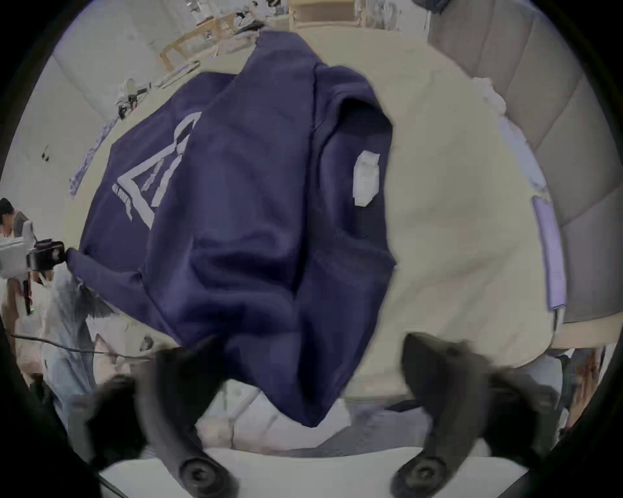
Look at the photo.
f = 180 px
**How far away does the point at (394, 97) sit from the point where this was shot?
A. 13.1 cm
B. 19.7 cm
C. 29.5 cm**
B. 19.7 cm

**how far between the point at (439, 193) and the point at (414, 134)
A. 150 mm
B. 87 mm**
B. 87 mm

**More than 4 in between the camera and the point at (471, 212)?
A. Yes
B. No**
A. Yes

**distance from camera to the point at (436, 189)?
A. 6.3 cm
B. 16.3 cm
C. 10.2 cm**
B. 16.3 cm

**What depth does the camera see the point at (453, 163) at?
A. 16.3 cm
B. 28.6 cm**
A. 16.3 cm

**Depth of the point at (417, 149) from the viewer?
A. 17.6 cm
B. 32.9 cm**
A. 17.6 cm

